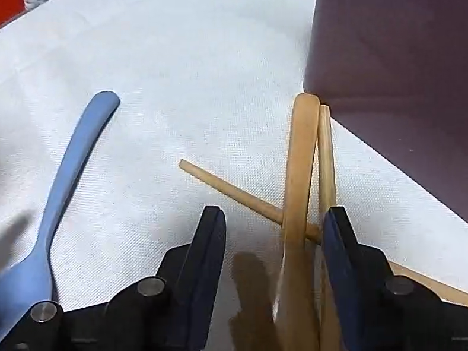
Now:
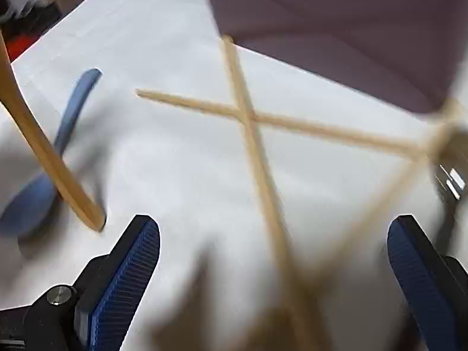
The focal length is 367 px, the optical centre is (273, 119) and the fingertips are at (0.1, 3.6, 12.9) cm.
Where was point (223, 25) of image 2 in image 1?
[316, 79]
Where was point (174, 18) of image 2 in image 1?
[231, 39]
